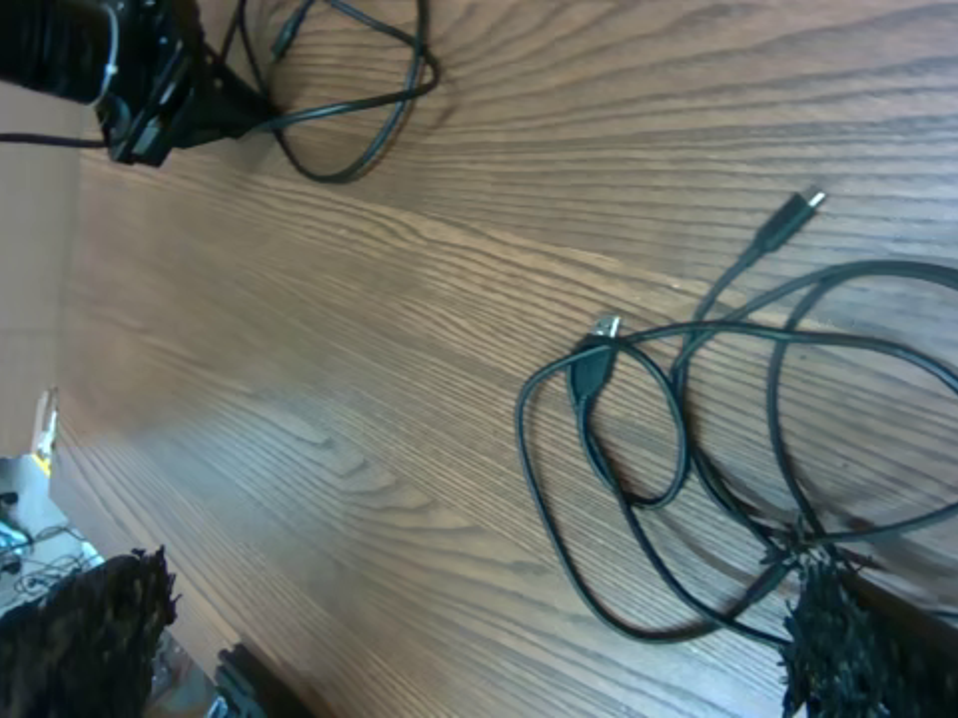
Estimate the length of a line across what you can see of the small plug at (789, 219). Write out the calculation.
Physical size ≈ 3.0 cm
Edges: (760, 248), (817, 192)
Size in pixels = √((817 − 760)² + (248 − 192)²) = 80 px
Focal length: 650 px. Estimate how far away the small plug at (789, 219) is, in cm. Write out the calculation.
Distance from the camera = focal length × physical size ÷ size in pixels = 650 × 3.0 ÷ 80 = 24.4 cm
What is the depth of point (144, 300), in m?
0.600
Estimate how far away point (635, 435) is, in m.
0.310
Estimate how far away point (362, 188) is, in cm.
41.9
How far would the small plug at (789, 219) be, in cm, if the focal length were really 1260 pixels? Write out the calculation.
Distance from the camera = focal length × physical size ÷ size in pixels = 1260 × 3.0 ÷ 80 = 47.2 cm
